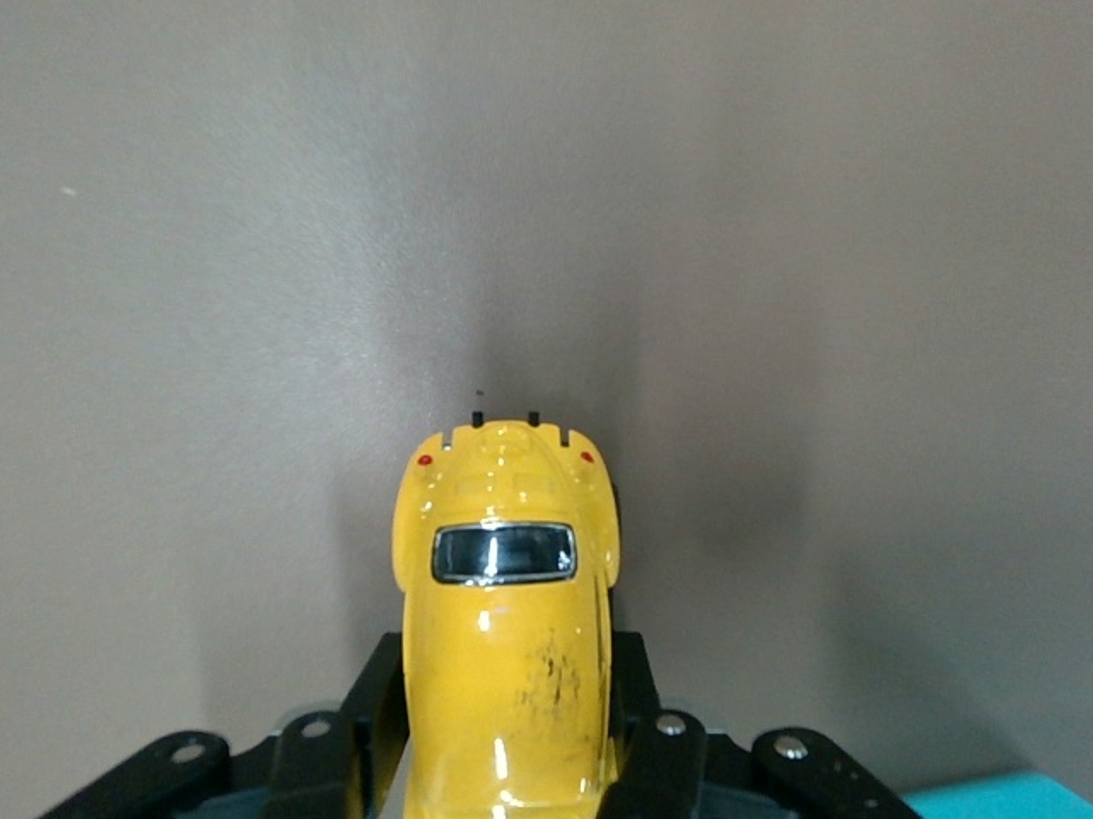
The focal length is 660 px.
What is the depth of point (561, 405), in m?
0.205
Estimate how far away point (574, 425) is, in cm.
20.6
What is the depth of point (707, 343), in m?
0.208
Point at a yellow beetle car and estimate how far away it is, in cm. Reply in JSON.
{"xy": [506, 516], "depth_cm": 12.9}
